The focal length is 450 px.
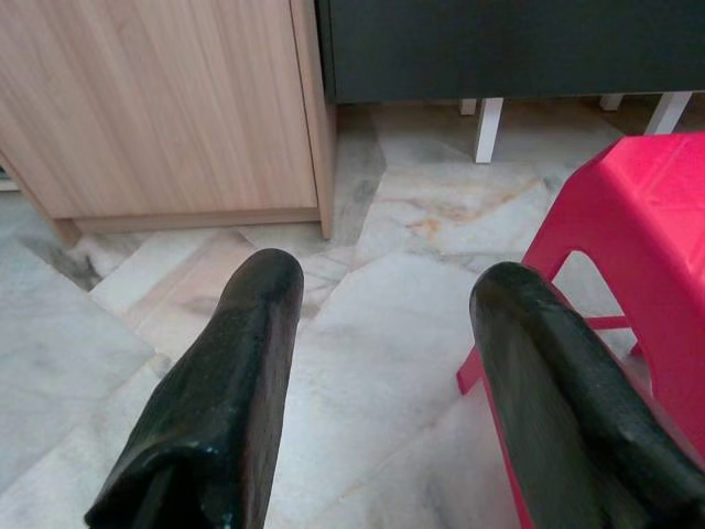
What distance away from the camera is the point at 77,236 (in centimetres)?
96.4

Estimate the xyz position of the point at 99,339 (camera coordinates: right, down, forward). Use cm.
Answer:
(-45.7, 13.1, 79.9)

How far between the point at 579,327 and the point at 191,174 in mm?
838

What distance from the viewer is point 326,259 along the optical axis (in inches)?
35.76

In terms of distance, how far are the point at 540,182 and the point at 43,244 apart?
112.5cm

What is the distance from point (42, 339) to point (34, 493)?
281 mm

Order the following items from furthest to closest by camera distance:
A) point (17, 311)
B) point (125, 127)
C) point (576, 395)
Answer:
point (17, 311), point (125, 127), point (576, 395)

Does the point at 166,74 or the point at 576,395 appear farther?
the point at 166,74

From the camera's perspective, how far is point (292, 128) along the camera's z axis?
75.0 centimetres

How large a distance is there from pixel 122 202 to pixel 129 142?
0.478 ft

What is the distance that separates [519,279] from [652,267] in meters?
0.254

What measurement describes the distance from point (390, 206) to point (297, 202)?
0.240 metres

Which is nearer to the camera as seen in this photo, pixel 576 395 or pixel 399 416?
pixel 576 395

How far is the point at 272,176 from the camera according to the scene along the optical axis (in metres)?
0.823

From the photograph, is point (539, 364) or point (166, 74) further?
point (166, 74)

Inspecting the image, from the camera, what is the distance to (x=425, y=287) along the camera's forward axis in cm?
84.8

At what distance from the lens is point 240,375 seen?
0.200 ft

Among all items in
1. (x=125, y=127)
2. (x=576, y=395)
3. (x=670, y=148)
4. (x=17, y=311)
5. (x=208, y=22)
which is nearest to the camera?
(x=576, y=395)

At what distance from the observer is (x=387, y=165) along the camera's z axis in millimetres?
1123

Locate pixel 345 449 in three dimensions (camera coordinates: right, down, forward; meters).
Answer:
(-0.015, 0.263, 0.648)

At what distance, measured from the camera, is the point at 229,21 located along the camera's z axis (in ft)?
2.036

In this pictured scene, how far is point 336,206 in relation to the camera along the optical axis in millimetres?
1021

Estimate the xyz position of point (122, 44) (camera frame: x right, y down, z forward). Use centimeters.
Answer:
(-33.7, -32.1, 64.4)
